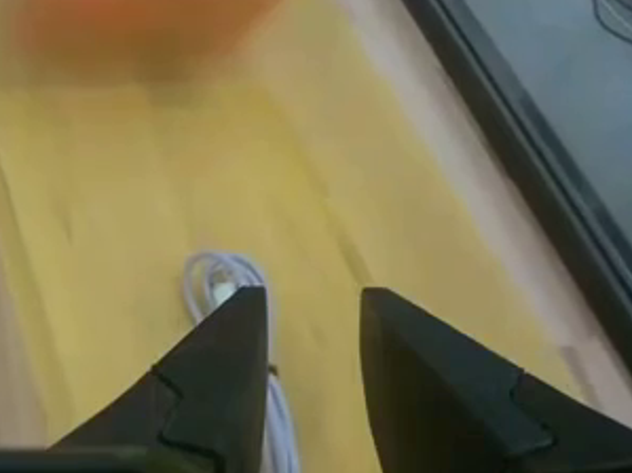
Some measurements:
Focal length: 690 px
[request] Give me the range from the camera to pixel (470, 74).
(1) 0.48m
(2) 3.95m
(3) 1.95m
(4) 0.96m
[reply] 1
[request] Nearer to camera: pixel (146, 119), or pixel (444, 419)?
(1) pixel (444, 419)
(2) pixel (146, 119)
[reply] 1
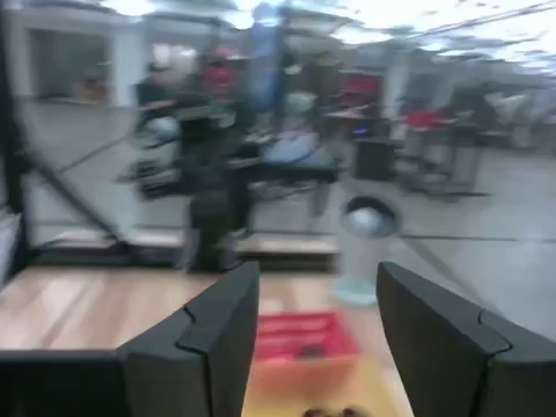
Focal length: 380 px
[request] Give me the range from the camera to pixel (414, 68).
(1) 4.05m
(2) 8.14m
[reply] 1
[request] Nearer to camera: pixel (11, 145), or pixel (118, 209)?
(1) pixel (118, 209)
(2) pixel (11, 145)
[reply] 2
